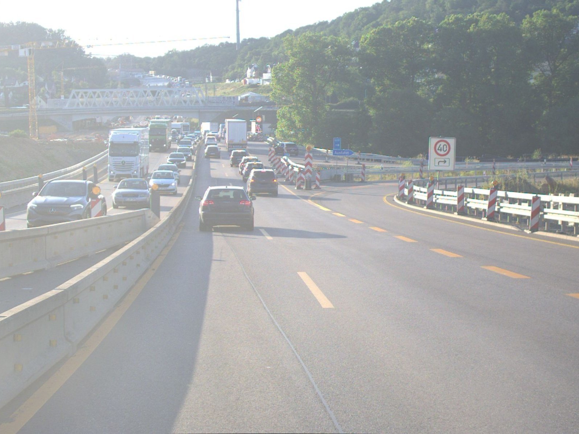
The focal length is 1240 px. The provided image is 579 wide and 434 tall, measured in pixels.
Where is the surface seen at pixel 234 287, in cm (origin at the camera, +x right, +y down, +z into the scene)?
(-86, 109, 1935)

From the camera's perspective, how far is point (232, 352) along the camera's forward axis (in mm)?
11787

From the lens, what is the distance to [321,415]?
28.3ft

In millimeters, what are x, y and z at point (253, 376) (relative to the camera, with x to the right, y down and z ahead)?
(-300, 1318, 10301)

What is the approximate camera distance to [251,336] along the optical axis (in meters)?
13.1

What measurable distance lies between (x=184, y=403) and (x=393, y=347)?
3.66m

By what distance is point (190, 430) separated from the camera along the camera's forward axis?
7.96m

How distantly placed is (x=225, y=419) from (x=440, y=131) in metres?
52.1

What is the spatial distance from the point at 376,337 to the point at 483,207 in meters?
39.3

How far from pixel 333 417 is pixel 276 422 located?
1.51ft

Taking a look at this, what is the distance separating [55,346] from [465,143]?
50652mm

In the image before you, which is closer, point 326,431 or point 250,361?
point 326,431

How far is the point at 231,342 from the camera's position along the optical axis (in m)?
12.6

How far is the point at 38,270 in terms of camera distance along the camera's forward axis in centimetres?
2141

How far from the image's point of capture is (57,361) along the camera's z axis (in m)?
10.2

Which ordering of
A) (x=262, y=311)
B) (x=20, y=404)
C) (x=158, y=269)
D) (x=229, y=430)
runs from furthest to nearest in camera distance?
(x=158, y=269)
(x=262, y=311)
(x=20, y=404)
(x=229, y=430)

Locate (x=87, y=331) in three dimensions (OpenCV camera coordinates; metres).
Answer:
(-2.01, 1.13, 12.30)

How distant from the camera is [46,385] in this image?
9763mm

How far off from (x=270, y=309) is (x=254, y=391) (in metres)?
6.55

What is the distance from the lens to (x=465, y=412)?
8613mm

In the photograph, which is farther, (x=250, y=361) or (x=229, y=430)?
(x=250, y=361)

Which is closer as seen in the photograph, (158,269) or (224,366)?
(224,366)

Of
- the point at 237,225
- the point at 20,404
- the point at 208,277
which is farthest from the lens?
the point at 237,225
